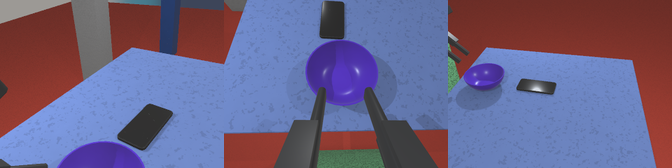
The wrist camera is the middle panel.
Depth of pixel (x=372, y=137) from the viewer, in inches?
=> 40.4 in
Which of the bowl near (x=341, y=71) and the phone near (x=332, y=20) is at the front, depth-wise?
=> the bowl
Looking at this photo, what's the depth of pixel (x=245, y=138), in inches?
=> 38.6 in
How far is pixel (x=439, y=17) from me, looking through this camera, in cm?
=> 36.0 cm
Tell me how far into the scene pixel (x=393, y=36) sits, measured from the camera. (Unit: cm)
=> 32.7 cm
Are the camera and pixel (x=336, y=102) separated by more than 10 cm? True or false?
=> true
